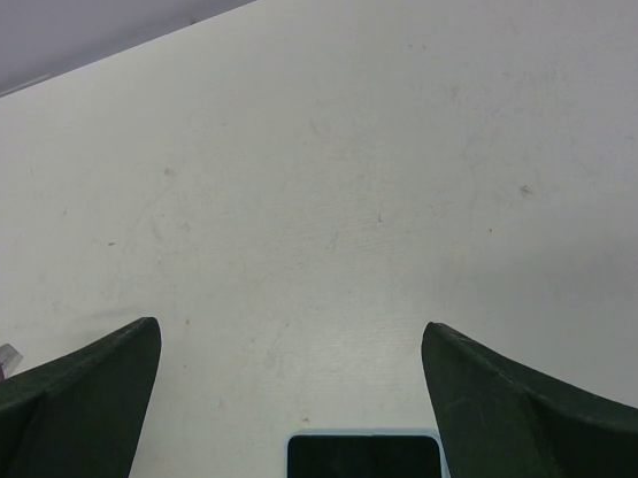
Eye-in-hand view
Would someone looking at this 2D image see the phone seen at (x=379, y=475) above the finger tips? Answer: no
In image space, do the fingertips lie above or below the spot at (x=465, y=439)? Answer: above
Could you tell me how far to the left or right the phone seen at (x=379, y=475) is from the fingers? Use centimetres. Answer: right 7.6 centimetres
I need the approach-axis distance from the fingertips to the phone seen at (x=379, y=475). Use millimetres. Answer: around 42 millimetres
